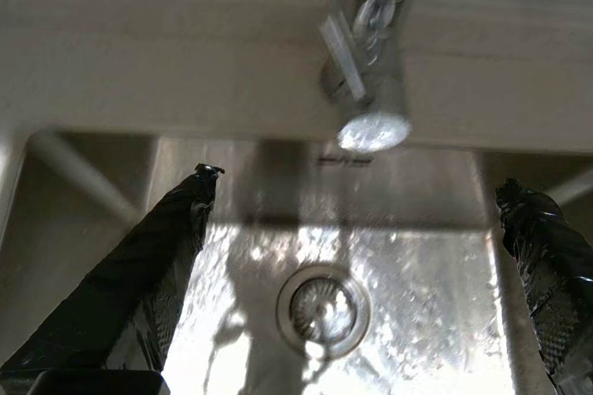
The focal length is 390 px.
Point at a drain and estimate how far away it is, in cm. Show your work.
Position in the image: (322, 303)
Opposite edges: (277, 303), (368, 320)
Size in the image = √((368 − 277)² + (320 − 303)²) = 93 px
Actual size ≈ 11.2 cm
Distance from the camera = focal length × actual size ÷ size in the image = 390 × 11.2 ÷ 93 = 47.0 cm
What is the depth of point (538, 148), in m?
0.334
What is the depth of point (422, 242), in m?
0.500
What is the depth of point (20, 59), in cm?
30.7
